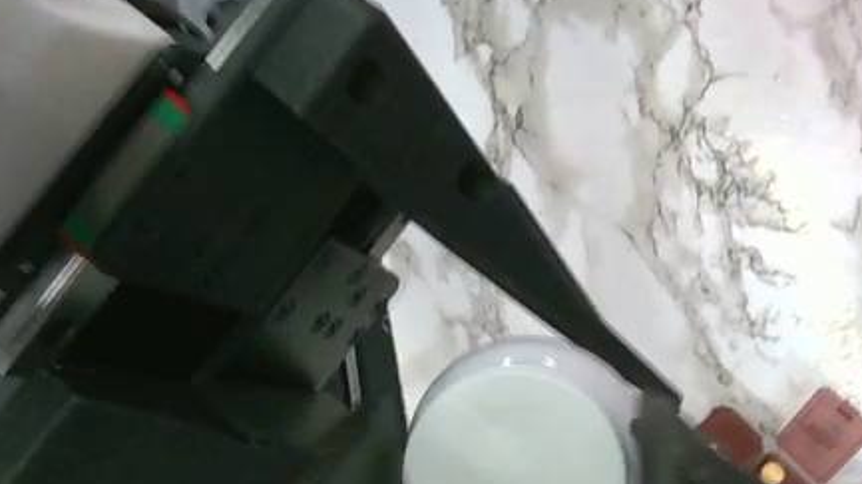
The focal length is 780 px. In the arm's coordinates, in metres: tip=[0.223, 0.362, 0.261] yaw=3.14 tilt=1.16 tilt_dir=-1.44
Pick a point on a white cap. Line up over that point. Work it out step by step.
White cap: at (516, 483)
Where the gripper would land: (515, 412)
Error right in the picture: about 0.006 m
Error up in the picture: about -0.014 m
Picture right, in the arm's axes = (cos(yaw), sin(yaw)) = (cos(3.14), sin(3.14)) = (-1.000, 0.002)
Picture up, in the arm's axes = (-sin(yaw), cos(yaw)) = (-0.002, -1.000)
Move = error right * picture right + error up * picture up = 0.006 * (-1.000, 0.002) + (-0.014) * (-0.002, -1.000) = (-0.006, 0.014) m
New position = tip + move = (0.223, 0.362) + (-0.006, 0.014) = (0.217, 0.376) m
Distance to move = sqrt((-0.006)^2 + 0.014^2) = 0.015 m
Already lined up (within 0.02 m)? 0.015 < 0.02, so yes
